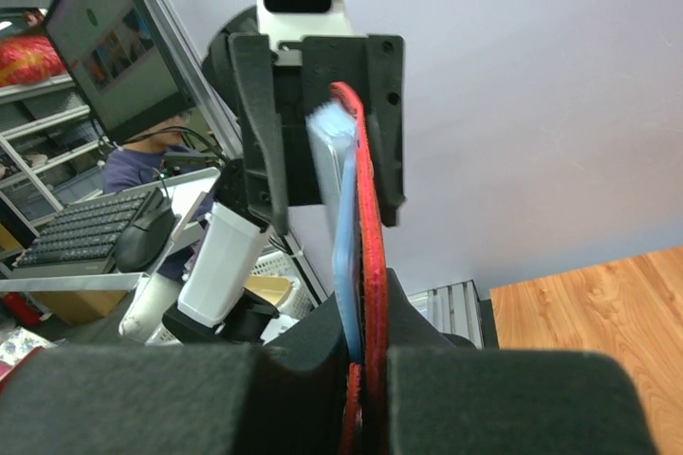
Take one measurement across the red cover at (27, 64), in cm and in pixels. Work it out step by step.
True size ≈ 37.8 cm
Opposite edges: (24, 36), (29, 83)
Size in the image = √((29 - 24)² + (83 - 36)²) = 47 px
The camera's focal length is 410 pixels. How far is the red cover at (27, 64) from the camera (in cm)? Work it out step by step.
Distance from the camera = focal length × true size / size in the image = 410 × 37.8 / 47 = 329.7 cm
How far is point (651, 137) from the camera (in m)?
0.623
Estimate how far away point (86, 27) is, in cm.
55.1
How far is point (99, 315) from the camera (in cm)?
344.9
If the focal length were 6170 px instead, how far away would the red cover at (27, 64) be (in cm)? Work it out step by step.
Distance from the camera = focal length × true size / size in the image = 6170 × 37.8 / 47 = 4962.3 cm
